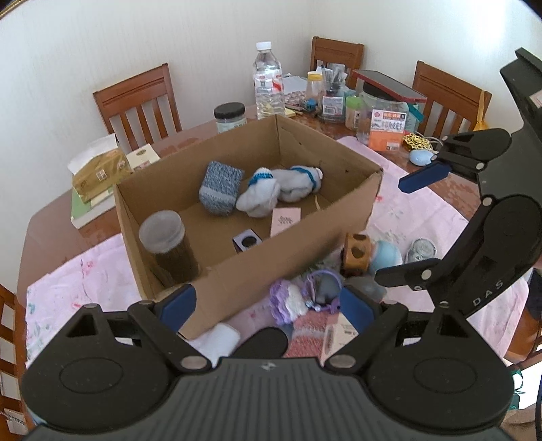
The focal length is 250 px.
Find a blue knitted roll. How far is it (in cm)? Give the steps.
Pixel: (220, 186)
Endpoints: (212, 214), (228, 165)
Size in pixels = √((228 - 212)² + (214 - 165)²) = 52 px
Real size ≈ 7.8 cm
Depth = focal length × real size / size in pixels = 250 × 7.8 / 52 = 37.5 cm
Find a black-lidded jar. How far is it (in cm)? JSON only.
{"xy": [230, 116], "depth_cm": 50.9}
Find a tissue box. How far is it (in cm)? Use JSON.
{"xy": [98, 172], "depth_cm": 41.9}
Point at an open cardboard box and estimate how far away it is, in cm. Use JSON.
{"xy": [271, 271], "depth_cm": 25.7}
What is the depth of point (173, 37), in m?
0.91
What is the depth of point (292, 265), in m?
0.28
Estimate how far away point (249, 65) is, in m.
1.22
